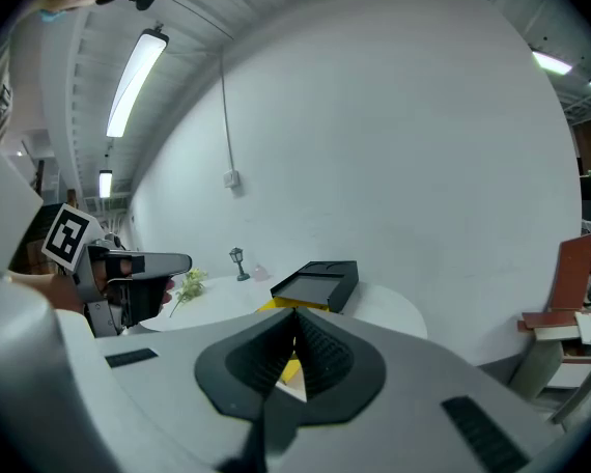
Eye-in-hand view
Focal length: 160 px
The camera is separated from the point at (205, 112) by 89.7 centimeters.
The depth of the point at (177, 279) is 155.6 centimeters.
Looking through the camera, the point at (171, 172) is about 126.1 centimeters away.
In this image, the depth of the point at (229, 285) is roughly 79.1 centimeters.
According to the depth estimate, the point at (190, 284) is 69.8 centimeters from the camera.
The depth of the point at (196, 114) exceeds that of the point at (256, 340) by 88.5 centimeters.
